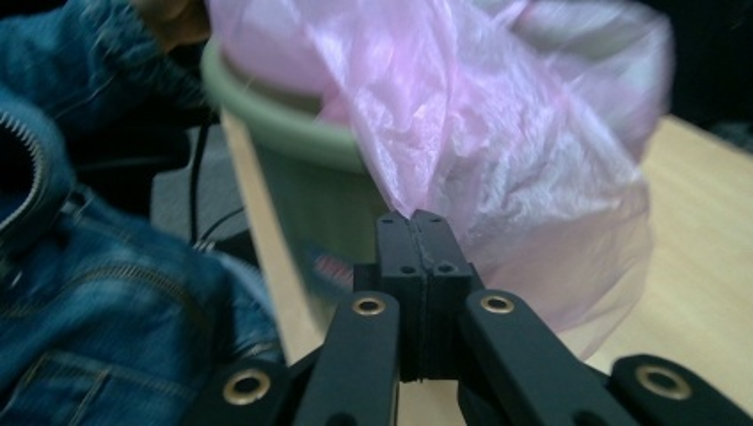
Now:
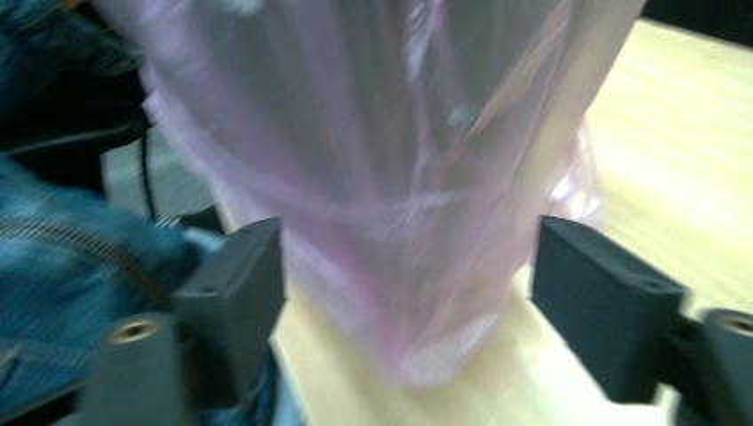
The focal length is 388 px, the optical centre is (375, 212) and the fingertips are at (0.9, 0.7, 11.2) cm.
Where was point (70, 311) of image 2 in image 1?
[146, 341]
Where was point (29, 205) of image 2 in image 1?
[124, 246]
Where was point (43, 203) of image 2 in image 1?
[130, 242]
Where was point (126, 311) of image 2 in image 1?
[186, 343]
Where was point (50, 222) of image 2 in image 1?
[140, 265]
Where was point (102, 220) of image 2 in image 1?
[170, 261]
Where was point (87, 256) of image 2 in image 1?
[164, 296]
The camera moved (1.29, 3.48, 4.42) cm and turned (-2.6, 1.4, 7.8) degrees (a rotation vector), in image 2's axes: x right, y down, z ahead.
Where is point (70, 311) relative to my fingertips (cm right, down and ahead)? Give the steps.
In image 1: (146, 341)
Lens distortion: small
With the camera's turn undone = (146, 341) rotated by (2.6, -1.4, -7.8) degrees = (155, 354)
Disparity in x = 155 - 70 = 85 px
Pixels from centre = 155 - 375 = -220 px
Depth = (focal length * move right - pixels from centre * move ahead) / disparity = (388 * 1.29 - (-220) * 4.42) / 85 = (500.52 - (-972.4)) / 85 = 1472.92 / 85 = 17.3 cm
Right of the camera: about -13.8 cm
Down from the camera: about 4.5 cm
Offset = (right, down, depth) - fingertips = (-13.8, 4.5, 17.3) - (0.9, 0.7, 11.2) = (-14.7, 3.8, 6.1) cm
Between the fingers? no
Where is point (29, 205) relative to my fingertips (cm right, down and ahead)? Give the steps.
In image 1: (124, 246)
Lens distortion: small
With the camera's turn undone = (124, 246) rotated by (2.6, -1.4, -7.8) degrees = (118, 264)
Disparity in x = 118 - 29 = 89 px
Pixels from centre = 118 - 375 = -257 px
Depth = (focal length * move right - pixels from centre * move ahead) / disparity = (388 * 1.29 - (-257) * 4.42) / 89 = (500.52 - (-1135.94)) / 89 = 1636.46 / 89 = 18.4 cm
Right of the camera: about -16.6 cm
Down from the camera: about -0.4 cm
Offset = (right, down, depth) - fingertips = (-16.6, -0.4, 18.4) - (0.9, 0.7, 11.2) = (-17.5, -1.1, 7.2) cm
Between the fingers? no
